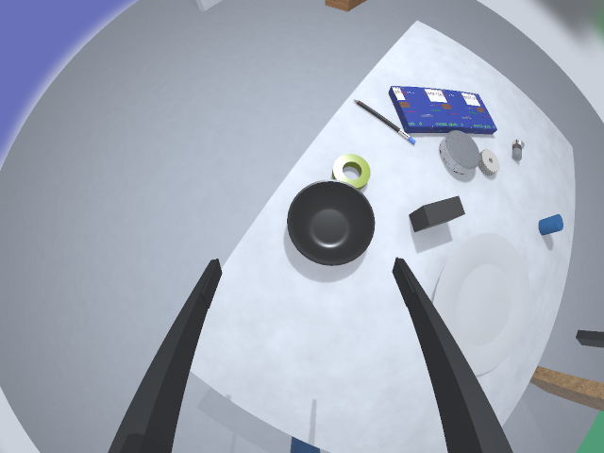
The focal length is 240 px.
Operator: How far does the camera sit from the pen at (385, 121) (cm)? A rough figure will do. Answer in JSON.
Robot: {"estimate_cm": 40}
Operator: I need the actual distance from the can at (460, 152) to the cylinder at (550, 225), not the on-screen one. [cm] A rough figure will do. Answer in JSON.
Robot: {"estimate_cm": 29}
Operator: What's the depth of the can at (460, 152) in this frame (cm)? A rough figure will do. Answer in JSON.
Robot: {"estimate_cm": 36}
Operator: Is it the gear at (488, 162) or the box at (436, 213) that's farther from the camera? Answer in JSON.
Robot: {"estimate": "gear"}
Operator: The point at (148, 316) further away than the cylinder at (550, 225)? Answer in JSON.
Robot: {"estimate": true}
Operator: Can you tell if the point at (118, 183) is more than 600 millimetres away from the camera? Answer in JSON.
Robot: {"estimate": true}
